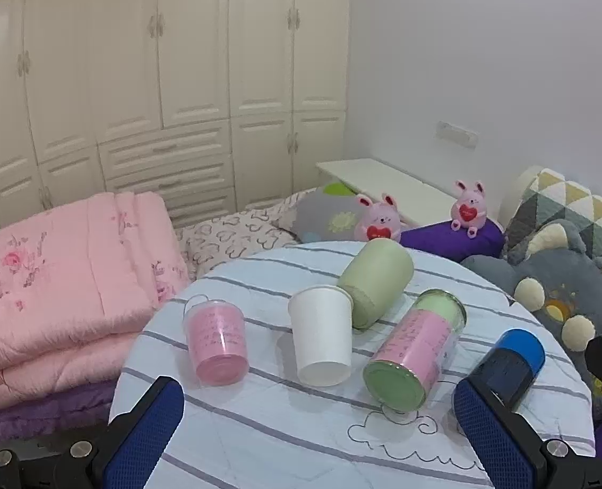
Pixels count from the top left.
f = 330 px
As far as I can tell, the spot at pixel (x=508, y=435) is 2.5 inches from the camera.
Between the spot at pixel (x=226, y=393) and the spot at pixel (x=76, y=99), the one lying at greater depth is the spot at pixel (x=76, y=99).
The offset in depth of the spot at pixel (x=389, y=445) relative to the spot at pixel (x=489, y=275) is -21.9 inches.
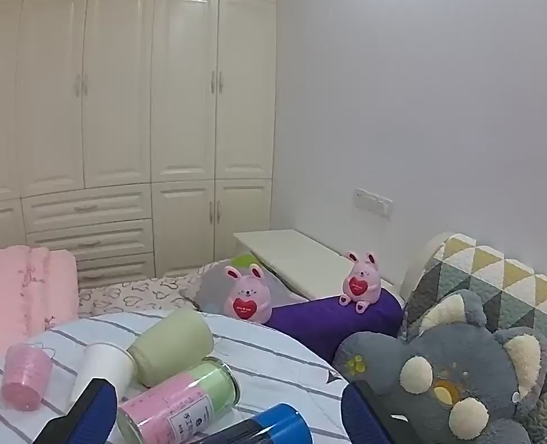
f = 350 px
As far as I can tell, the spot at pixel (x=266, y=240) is 74.0 inches from the camera.
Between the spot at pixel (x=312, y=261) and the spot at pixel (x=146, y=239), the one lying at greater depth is the spot at pixel (x=146, y=239).
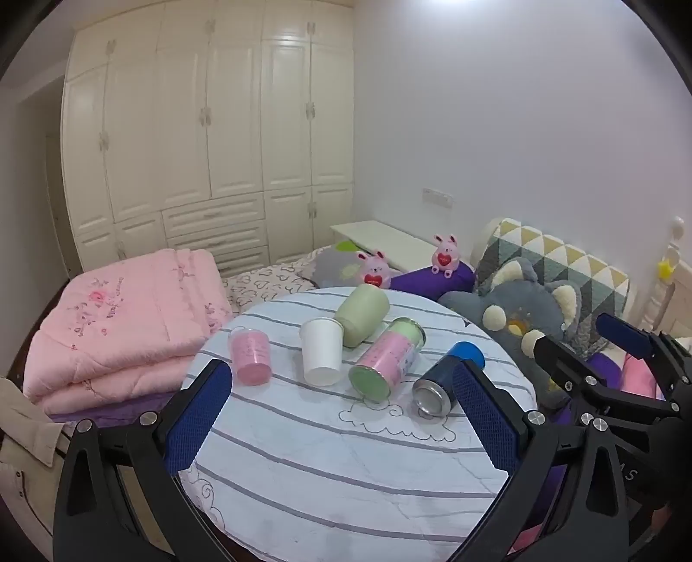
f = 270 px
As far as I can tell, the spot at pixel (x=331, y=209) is 87.4 inches from the camera.
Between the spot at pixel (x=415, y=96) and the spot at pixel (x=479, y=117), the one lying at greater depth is the spot at pixel (x=415, y=96).
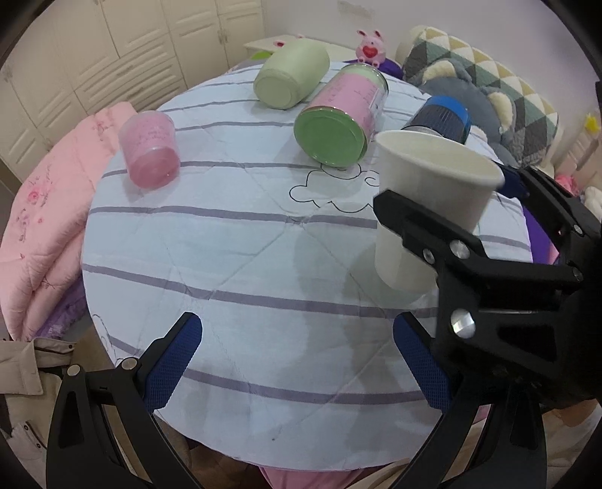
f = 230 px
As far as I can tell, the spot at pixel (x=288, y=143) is 8.8 inches from the camera.
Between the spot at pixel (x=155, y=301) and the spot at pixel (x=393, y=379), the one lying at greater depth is the spot at pixel (x=155, y=301).
